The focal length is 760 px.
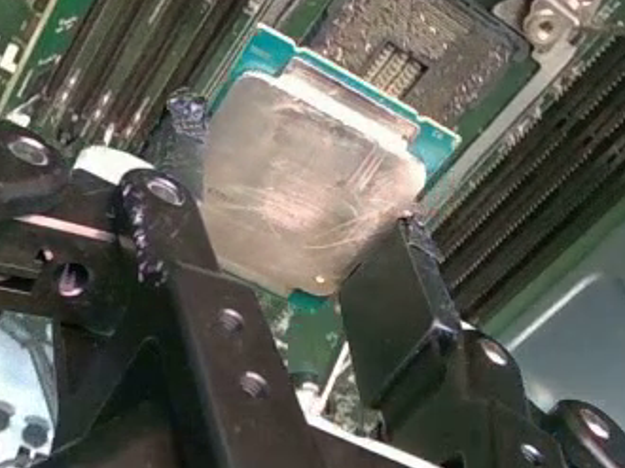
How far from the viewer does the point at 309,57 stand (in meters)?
0.14

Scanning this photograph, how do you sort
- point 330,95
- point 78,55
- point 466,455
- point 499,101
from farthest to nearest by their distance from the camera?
point 499,101 > point 78,55 > point 330,95 > point 466,455

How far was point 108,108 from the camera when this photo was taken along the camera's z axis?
20.4cm

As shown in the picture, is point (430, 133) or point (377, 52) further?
point (377, 52)

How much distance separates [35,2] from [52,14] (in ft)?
0.11

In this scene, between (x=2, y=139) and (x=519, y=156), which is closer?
(x=2, y=139)

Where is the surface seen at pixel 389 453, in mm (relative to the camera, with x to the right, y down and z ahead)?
(9, 26, 91)

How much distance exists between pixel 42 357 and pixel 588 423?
0.17m

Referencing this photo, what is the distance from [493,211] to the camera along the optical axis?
9.25 inches

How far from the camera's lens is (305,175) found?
0.472ft

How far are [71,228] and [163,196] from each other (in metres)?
0.01

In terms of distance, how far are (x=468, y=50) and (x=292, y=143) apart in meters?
0.08

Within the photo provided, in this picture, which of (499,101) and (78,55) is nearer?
(78,55)

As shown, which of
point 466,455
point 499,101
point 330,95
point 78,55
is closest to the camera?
point 466,455

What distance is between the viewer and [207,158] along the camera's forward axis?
0.461 ft

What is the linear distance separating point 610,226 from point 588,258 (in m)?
0.01

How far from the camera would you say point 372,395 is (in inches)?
5.15

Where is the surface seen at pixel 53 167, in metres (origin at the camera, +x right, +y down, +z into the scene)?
(-0.036, -0.009, 0.102)

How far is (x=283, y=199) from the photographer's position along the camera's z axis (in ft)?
0.48

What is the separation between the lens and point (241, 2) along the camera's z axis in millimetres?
190

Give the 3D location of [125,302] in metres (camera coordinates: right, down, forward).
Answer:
(-0.026, 0.009, 0.103)

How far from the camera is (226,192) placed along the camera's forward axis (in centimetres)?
14.5

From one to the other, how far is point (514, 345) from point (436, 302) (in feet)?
0.45
